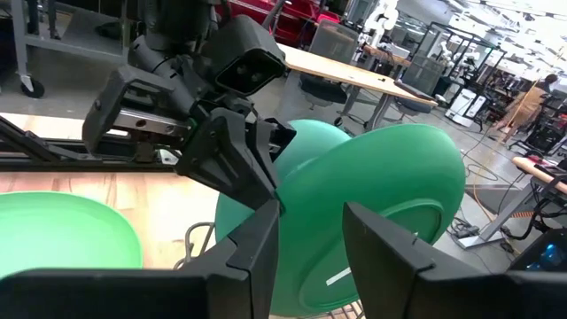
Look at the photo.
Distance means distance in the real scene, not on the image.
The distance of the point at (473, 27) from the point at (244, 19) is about 5.8 m.
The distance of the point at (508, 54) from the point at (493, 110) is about 0.9 m.
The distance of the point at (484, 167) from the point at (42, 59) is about 5.1 m.
